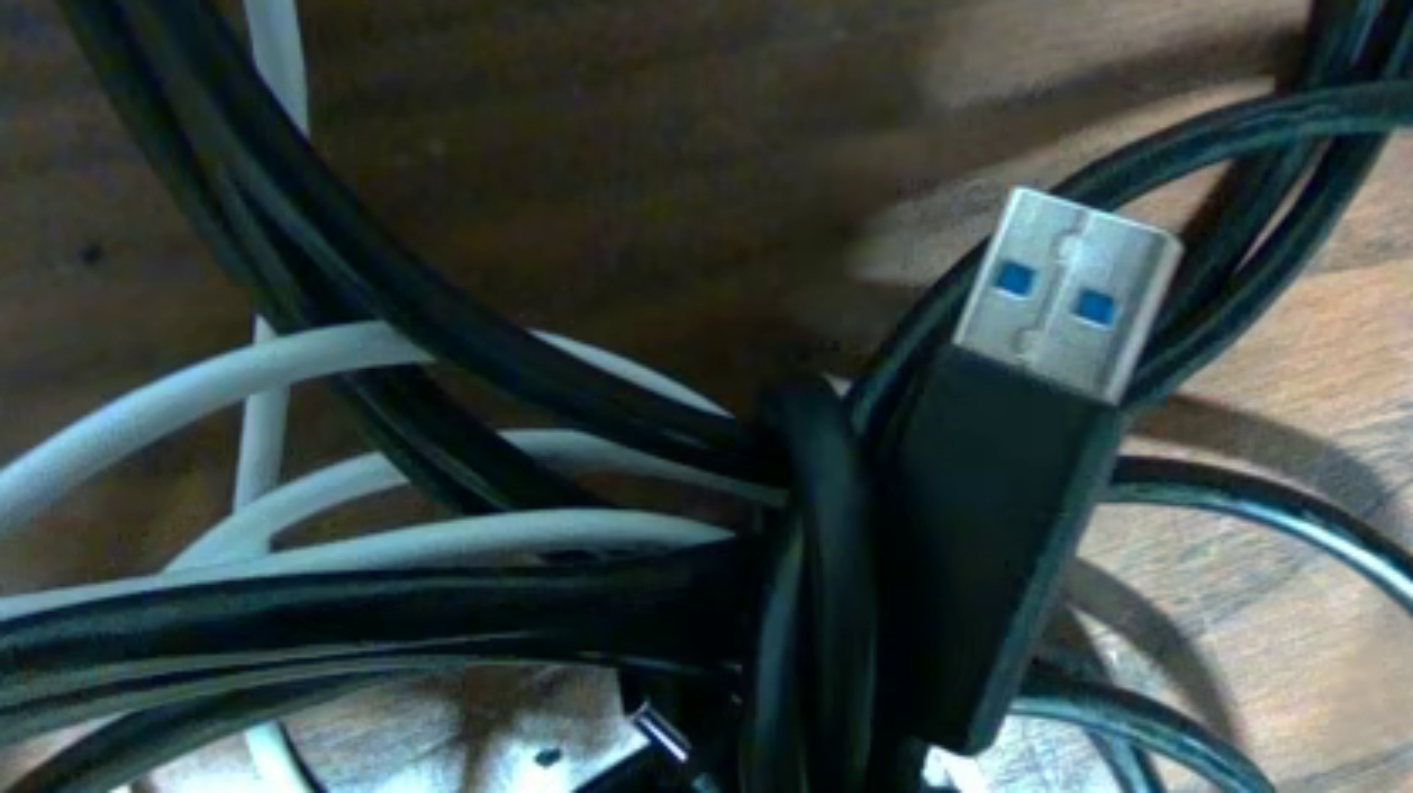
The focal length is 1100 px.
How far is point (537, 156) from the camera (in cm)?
9.1
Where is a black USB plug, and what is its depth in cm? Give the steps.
Location: (1010, 426)
Edges: (891, 703), (1106, 215)
Size in pixels = √((1106 − 891)² + (703 − 215)²) = 533 px
True size ≈ 3.8 cm
Depth = focal length × true size ÷ size in pixels = 1100 × 3.8 ÷ 533 = 7.8 cm
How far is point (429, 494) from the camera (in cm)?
9.0
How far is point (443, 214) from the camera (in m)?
0.09
